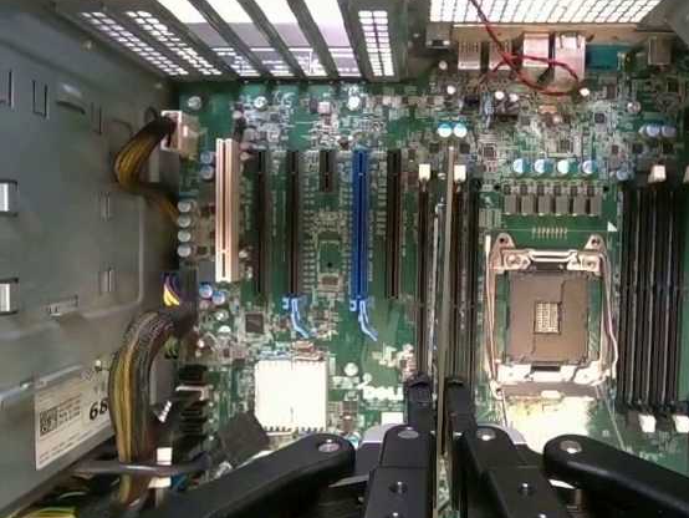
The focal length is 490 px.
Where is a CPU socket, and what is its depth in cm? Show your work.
Position in the image: (546, 314)
Endpoints: (545, 249), (545, 381)
Size in the image = 381 - 249 = 132 px
Physical size ~ 8.1 cm
Distance from the camera = focal length * physical size / size in the image = 490 * 8.1 / 132 = 30.1 cm
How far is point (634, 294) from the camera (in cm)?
29.7
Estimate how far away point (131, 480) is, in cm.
23.7
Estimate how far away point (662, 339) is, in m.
0.297
